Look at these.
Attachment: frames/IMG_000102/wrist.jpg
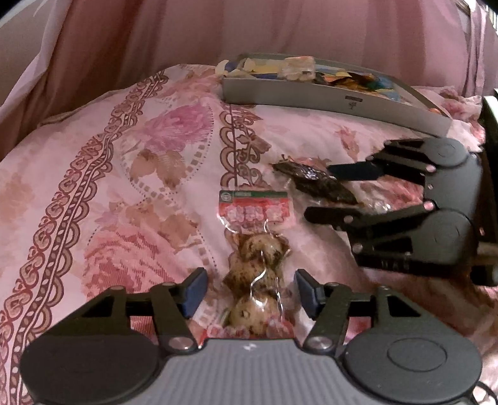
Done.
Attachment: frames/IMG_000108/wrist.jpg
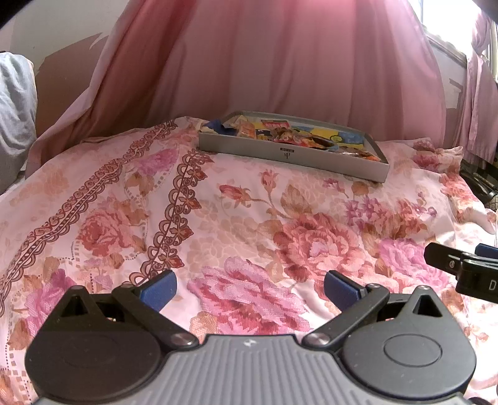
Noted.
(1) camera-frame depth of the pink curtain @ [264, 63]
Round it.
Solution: 22 inches.
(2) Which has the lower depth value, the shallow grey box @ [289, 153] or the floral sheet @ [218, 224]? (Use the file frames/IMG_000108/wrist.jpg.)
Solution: The floral sheet.
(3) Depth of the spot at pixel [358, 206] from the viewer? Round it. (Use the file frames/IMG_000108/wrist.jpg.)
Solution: 13 inches.
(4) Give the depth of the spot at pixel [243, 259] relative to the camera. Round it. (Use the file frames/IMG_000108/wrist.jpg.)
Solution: 10 inches.
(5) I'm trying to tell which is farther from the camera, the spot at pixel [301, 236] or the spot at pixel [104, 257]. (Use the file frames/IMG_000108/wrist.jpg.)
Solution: The spot at pixel [301, 236].
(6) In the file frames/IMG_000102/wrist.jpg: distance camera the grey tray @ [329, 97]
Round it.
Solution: 10 inches.
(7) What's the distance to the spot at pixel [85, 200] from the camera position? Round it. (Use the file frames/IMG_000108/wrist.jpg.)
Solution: 11 inches.
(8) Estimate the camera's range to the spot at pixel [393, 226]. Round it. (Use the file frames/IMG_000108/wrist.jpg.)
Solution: 13 inches.
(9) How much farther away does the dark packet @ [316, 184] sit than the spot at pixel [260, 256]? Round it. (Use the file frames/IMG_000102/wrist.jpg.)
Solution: 2 inches.
